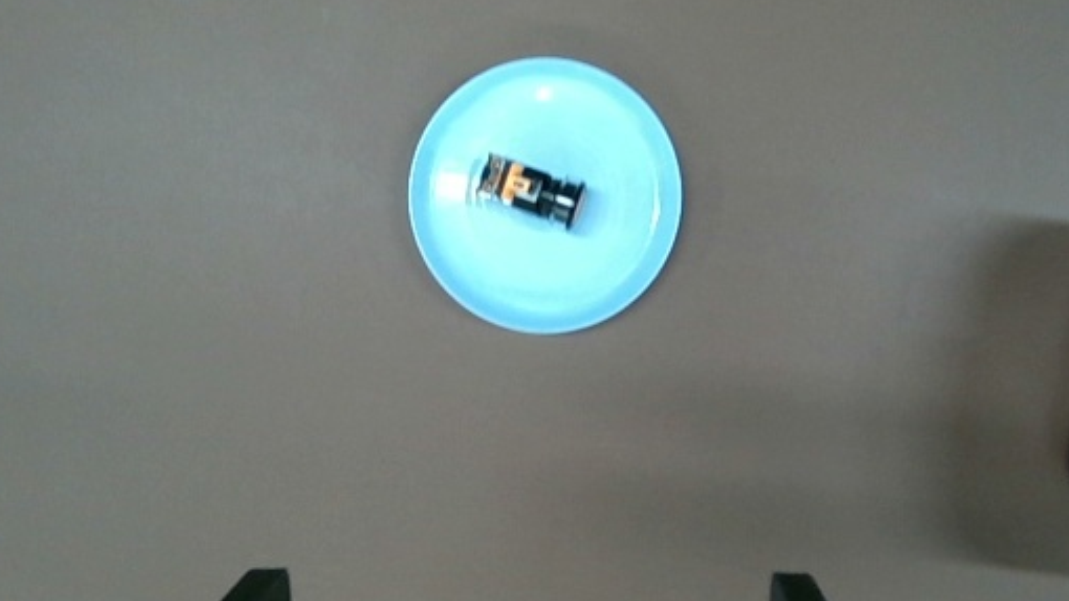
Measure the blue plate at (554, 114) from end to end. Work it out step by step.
Physical span ≈ 18.6 cm
Edges: (544, 59), (544, 331)
Span in the image = 331 - 59 = 272 px
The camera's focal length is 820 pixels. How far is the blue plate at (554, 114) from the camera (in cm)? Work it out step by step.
Distance = focal length × physical span / span in the image = 820 × 18.6 / 272 = 56.1 cm
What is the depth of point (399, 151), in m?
0.566
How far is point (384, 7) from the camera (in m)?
0.560
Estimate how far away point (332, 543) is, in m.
0.579
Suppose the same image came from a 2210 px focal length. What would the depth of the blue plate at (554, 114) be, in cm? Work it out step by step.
Distance = focal length × physical span / span in the image = 2210 × 18.6 / 272 = 151.1 cm
